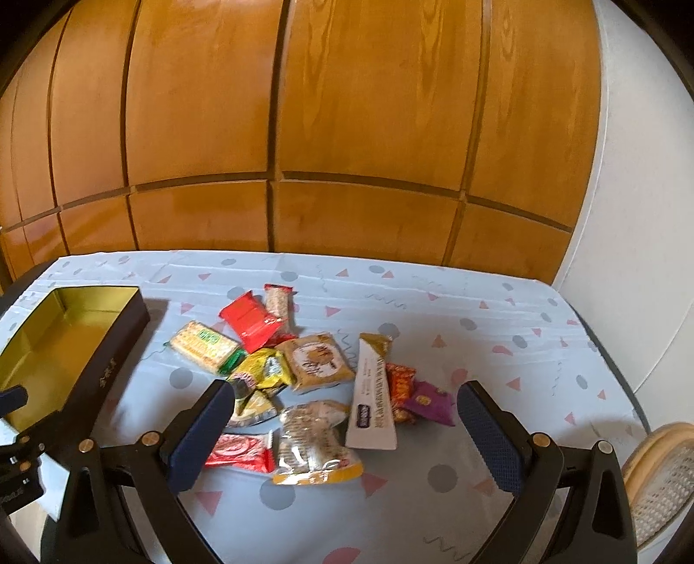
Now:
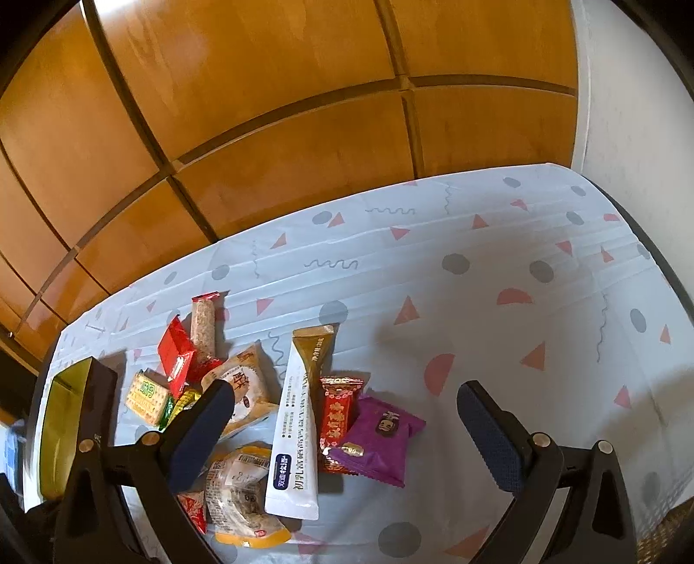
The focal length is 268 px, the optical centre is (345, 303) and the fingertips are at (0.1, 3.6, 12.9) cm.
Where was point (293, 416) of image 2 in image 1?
[370, 382]
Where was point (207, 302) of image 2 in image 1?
[284, 291]
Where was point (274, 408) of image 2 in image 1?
[351, 376]
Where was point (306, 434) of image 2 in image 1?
[383, 392]
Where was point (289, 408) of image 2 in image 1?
[366, 377]
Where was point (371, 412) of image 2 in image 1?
[428, 386]
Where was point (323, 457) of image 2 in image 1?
[394, 410]
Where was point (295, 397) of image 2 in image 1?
[370, 370]
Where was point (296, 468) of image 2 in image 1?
[376, 414]
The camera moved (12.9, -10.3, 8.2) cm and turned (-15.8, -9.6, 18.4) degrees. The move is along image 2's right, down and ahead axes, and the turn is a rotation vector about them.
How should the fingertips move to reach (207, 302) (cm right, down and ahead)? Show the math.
Match in image 1: (284, 291)
Lens distortion: too large to triangulate
Depth by eye ≈ 30.6 cm
Right of the camera ≈ -17.4 cm
Down from the camera ≈ -0.2 cm
From the fingertips = (right, down, depth) − fingertips = (-17.4, -0.2, 30.6) − (0.1, 3.6, 12.9) = (-17.5, -3.8, 17.7) cm
Between the fingers? no
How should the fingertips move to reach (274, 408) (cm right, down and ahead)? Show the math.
Match in image 1: (351, 376)
Lens distortion: small
Without the rotation = (351, 376) rotated by (15.8, 9.6, -18.4) degrees = (406, 290)
Disparity in x = 406 − 274 = 132 px
Pixels from centre = 406 − 345 = 61 px
Depth = (focal length × move right − pixels from centre × move ahead) / disparity = (268 × 12.9 − 61 × 8.2) / 132 = (3457.2 − 500.2) / 132 = 2957 / 132 = 22.4 cm
Right of the camera ≈ -6.4 cm
Down from the camera ≈ 9.5 cm
From the fingertips = (right, down, depth) − fingertips = (-6.4, 9.5, 22.4) − (0.1, 3.6, 12.9) = (-6.5, 5.9, 9.5) cm
Between the fingers? no
